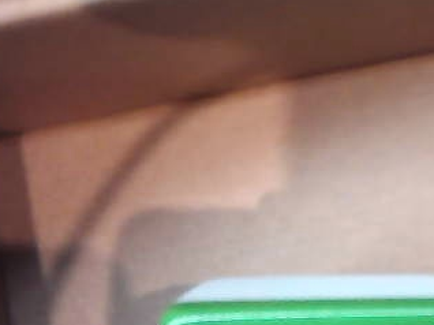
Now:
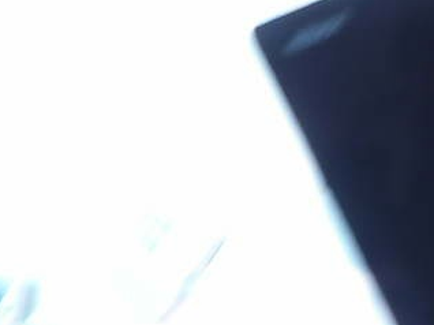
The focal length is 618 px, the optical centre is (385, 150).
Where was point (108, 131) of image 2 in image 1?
out of view
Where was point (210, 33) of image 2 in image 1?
out of view
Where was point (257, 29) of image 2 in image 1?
out of view
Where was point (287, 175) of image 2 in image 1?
out of view
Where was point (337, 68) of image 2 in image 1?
out of view
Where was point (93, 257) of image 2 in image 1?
out of view
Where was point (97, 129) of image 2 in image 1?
out of view
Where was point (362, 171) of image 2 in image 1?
out of view
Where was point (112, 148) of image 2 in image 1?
out of view
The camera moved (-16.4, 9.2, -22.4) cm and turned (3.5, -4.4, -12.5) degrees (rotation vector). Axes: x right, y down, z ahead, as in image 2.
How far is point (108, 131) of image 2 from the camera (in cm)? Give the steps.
Same point in image 1: out of view, so can't triangulate
Depth by eye ≈ 36.6 cm
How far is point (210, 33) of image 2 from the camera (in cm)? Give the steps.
Same point in image 1: out of view, so can't triangulate
Depth by eye ≈ 37.3 cm
